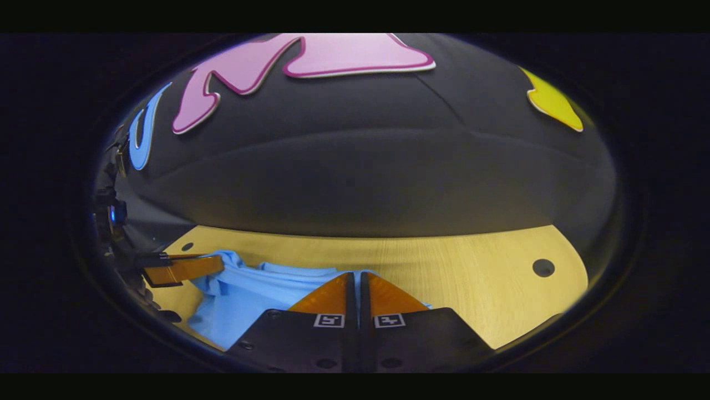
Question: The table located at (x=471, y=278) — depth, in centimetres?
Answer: 19.6 centimetres

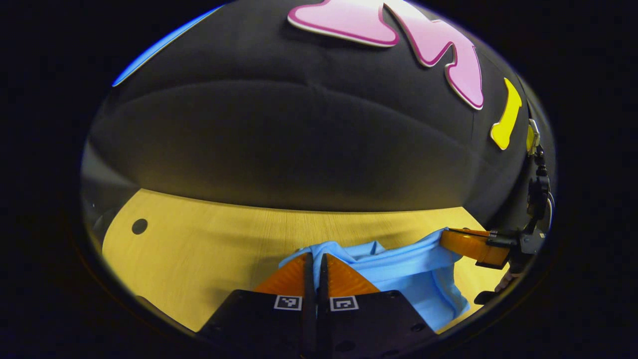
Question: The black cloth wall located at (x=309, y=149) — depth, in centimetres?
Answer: 18.8 centimetres

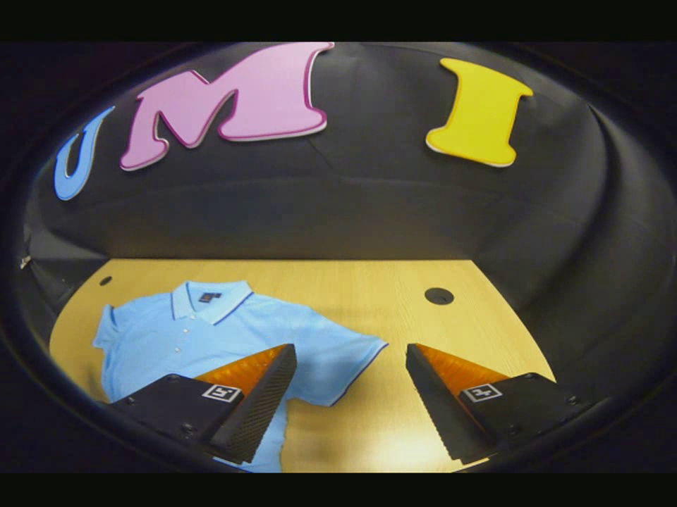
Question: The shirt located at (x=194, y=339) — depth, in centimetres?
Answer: 26.0 centimetres

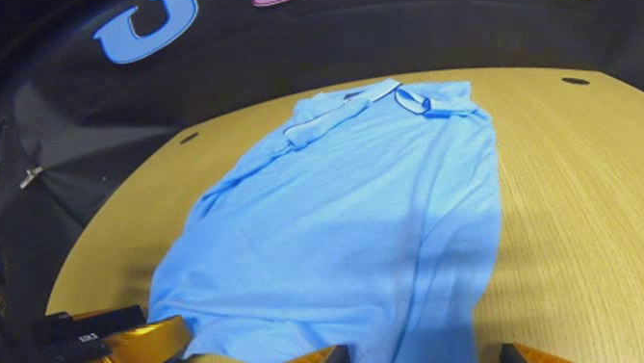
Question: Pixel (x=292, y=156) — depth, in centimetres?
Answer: 39.7 centimetres

